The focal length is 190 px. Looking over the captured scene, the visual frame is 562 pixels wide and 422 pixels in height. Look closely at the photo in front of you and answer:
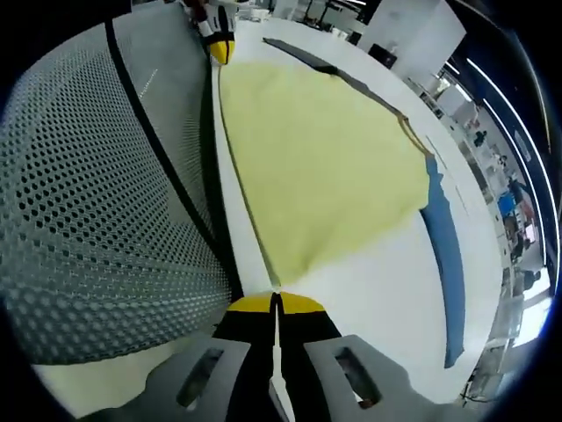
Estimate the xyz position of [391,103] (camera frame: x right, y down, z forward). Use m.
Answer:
(0.334, -0.317, 0.400)

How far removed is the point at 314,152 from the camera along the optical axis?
197mm

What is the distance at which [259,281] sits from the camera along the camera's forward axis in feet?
0.416

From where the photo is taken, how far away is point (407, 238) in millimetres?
183

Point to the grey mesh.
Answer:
(79, 202)

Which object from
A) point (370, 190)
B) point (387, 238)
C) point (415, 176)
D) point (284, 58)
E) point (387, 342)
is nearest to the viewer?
point (387, 342)

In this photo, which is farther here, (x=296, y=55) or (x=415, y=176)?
(x=296, y=55)

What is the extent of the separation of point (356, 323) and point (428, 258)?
0.484 ft

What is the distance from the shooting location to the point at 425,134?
1.279ft

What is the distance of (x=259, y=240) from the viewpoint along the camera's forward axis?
0.141 metres

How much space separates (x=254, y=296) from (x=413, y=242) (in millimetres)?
201

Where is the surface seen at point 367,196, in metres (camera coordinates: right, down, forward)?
(0.101, -0.017, 0.189)

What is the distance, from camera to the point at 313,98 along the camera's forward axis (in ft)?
0.842

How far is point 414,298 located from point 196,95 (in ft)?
1.273

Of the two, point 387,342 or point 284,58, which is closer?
point 387,342

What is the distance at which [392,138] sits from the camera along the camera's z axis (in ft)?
0.909

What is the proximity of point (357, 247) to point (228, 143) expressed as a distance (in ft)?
0.530

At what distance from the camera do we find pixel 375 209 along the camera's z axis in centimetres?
18.4
